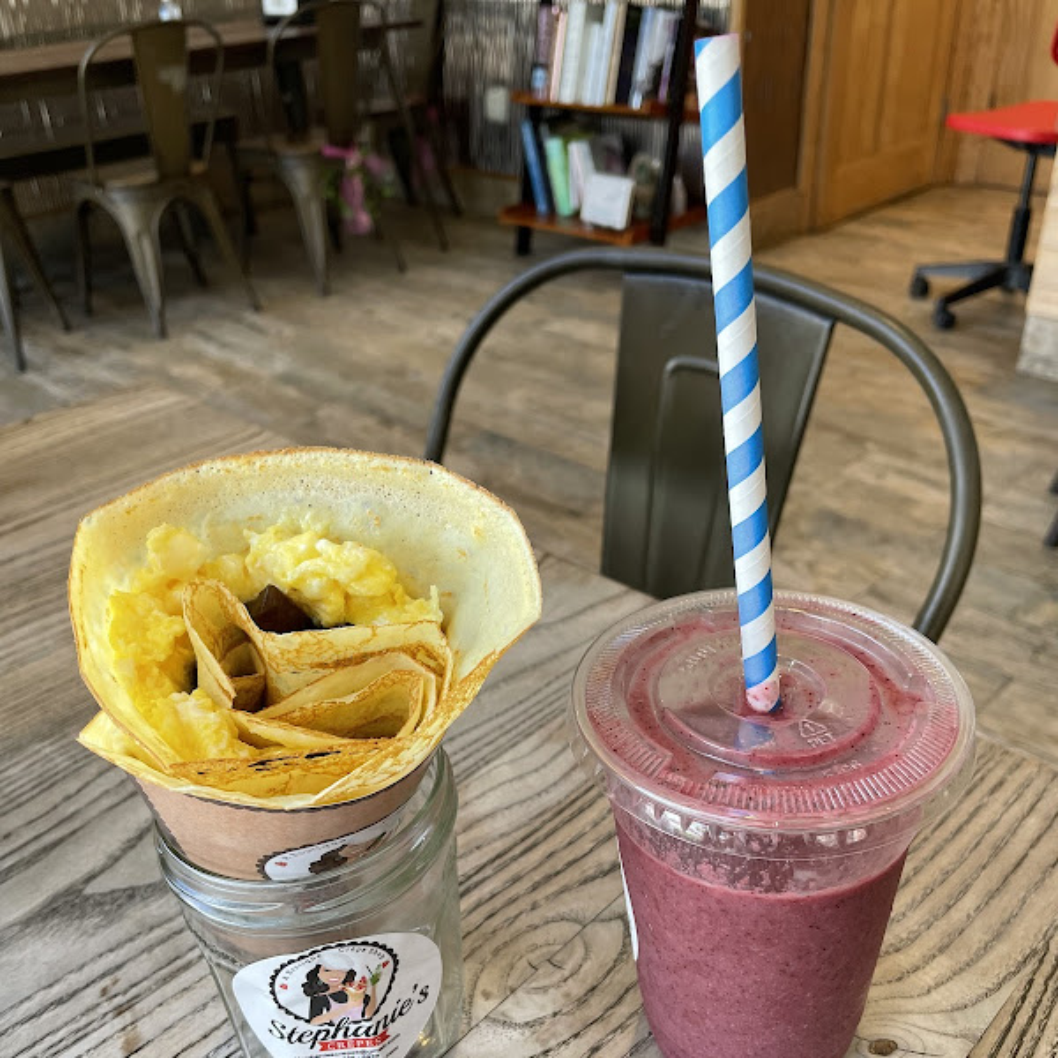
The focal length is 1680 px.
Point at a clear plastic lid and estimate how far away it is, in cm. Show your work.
Position in the image: (792, 753)
Edge pixels: (573, 697), (972, 736)
Apparent span = sqrt((972 - 573)**2 + (736 - 697)**2) = 401 px
Physical span ~ 10.1 cm
Depth = focal length * physical span / apparent span = 1680 * 10.1 / 401 = 42.3 cm
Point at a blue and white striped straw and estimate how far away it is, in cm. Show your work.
Position in the image: (737, 357)
Edge pixels: (716, 39), (764, 711)
Apparent span = sqrt((764 - 716)**2 + (711 - 39)**2) = 674 px
Physical span ~ 15.6 cm
Depth = focal length * physical span / apparent span = 1680 * 15.6 / 674 = 38.9 cm
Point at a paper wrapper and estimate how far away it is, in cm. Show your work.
Position in the image: (275, 831)
Edge pixels: (166, 838), (395, 824)
Apparent span = sqrt((395 - 166)**2 + (838 - 824)**2) = 229 px
Physical span ~ 5.3 cm
Depth = focal length * physical span / apparent span = 1680 * 5.3 / 229 = 38.9 cm
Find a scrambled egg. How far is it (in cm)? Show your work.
Position in the image: (245, 575)
Edge pixels: (115, 670), (379, 554)
Apparent span = sqrt((379 - 115)**2 + (670 - 554)**2) = 288 px
Physical span ~ 7.2 cm
Depth = focal length * physical span / apparent span = 1680 * 7.2 / 288 = 42.0 cm
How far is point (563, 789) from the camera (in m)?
0.57
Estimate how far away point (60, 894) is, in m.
0.52
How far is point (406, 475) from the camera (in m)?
0.44
